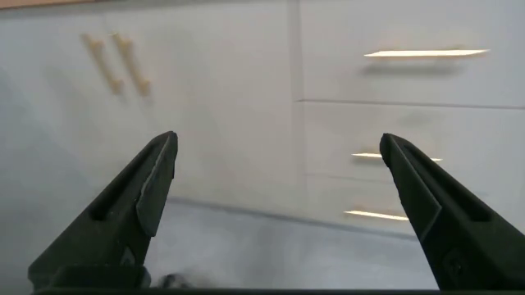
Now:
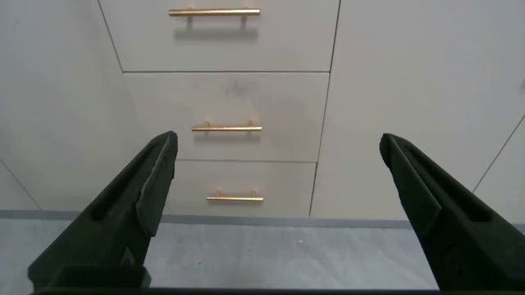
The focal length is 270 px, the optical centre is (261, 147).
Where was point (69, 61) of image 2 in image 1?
[255, 93]
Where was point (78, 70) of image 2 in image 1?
[261, 101]
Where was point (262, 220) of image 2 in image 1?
[393, 234]
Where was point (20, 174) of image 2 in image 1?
[181, 175]
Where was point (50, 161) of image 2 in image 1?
[209, 167]
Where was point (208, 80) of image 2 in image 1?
[385, 112]
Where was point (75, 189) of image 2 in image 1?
[222, 190]
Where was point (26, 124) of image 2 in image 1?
[200, 139]
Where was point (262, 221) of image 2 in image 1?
[393, 235]
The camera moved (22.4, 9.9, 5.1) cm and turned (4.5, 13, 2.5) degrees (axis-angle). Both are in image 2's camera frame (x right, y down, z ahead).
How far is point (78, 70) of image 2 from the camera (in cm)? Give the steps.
Same point in image 1: (261, 101)
Lens distortion: small
With the camera's turn undone = (261, 101) rotated by (-4.5, -13, -2.5) degrees = (197, 123)
Parallax in x = 197 − 78 = 119 px
Pixels from centre = 197 − 261 = -64 px
Depth = (focal length × move right − pixels from centre × move ahead) ÷ parallax = (270 × 22.4 − (-64) × 5.1) ÷ 119 = (6048 − (-326.4)) ÷ 119 = 6374.4 ÷ 119 = 53.6 cm
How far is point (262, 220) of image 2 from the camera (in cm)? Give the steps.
Same point in image 1: (393, 234)
Lens distortion: small
With the camera's turn undone = (393, 234) rotated by (-4.5, -13, -2.5) degrees = (330, 246)
Parallax in x = 330 − 262 = 68 px
Pixels from centre = 330 − 261 = 69 px
Depth = (focal length × move right − pixels from centre × move ahead) ÷ parallax = (270 × 22.4 − 69 × 5.1) ÷ 68 = (6048 − 351.9) ÷ 68 = 5696.1 ÷ 68 = 83.8 cm
